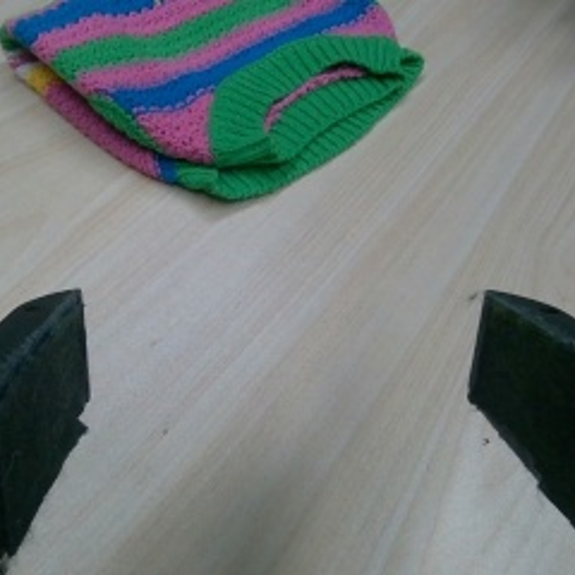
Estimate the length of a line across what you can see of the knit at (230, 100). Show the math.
True size ≈ 15.7 cm
Edges: (46, 100), (396, 100)
Apparent size = 396 - 46 = 350 px
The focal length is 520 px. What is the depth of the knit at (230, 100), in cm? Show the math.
Distance from the camera = focal length × true size / apparent size = 520 × 15.7 / 350 = 23.3 cm
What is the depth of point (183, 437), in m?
0.15
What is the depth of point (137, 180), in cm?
20.3
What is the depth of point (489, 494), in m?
0.14
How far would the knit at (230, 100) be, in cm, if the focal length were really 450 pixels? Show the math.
Distance from the camera = focal length × true size / apparent size = 450 × 15.7 / 350 = 20.2 cm
